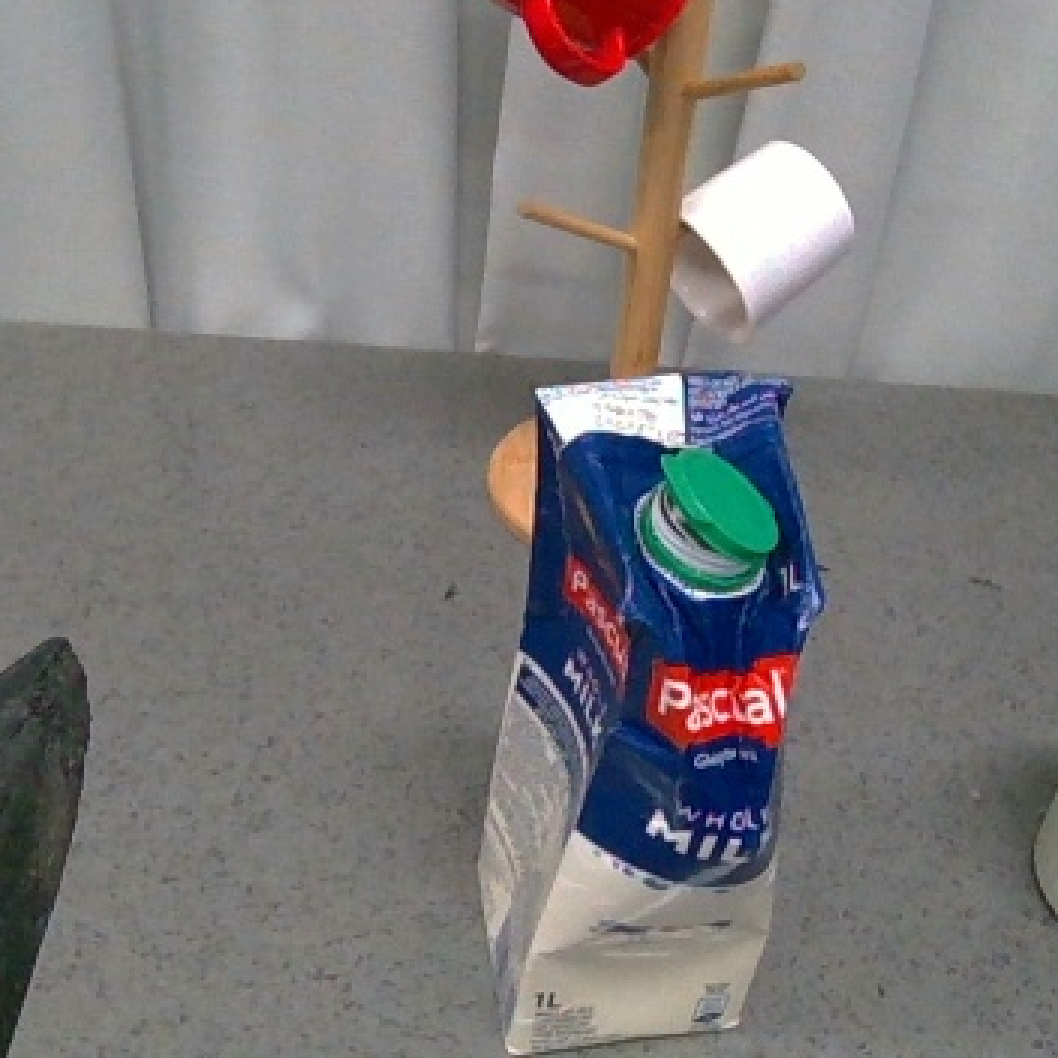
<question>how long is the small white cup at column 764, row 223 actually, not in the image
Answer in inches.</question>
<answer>about 3.6 inches</answer>
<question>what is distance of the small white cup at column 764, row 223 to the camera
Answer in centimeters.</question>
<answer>about 51.7 centimeters</answer>
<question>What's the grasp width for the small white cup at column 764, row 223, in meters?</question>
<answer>about 0.062 meters</answer>
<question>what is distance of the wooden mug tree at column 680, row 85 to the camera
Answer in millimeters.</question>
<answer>about 477 millimeters</answer>
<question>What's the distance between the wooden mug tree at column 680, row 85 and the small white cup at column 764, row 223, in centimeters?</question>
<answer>about 7.6 centimeters</answer>
